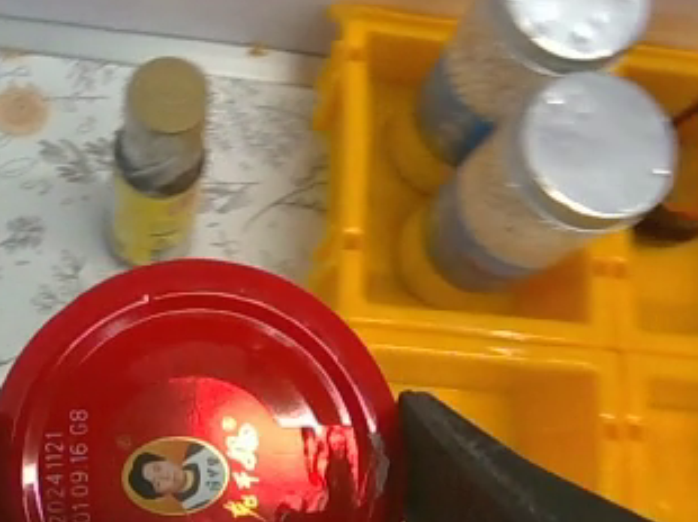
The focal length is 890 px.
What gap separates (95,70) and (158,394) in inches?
14.24

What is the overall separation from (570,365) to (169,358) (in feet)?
0.94

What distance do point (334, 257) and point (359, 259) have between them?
0.01 meters

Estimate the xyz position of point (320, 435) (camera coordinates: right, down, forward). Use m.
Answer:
(-0.004, 0.026, 0.131)

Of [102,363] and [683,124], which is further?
[683,124]

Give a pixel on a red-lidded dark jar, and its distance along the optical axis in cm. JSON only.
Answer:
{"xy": [194, 473], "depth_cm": 12.5}

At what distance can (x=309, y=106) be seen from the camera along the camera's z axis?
0.48m

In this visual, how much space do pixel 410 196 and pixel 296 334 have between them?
342mm

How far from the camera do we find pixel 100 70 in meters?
0.45

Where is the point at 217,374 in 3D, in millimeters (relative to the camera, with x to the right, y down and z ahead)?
(-20, 17, 129)

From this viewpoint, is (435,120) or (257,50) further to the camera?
(257,50)

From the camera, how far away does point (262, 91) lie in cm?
47.2

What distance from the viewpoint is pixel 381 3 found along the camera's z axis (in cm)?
46.3

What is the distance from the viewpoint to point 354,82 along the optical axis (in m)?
0.40

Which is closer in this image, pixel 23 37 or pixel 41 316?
pixel 41 316

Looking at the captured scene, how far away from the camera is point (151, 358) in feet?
0.42

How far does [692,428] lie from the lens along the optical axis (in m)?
0.48

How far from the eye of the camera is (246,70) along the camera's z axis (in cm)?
48.3
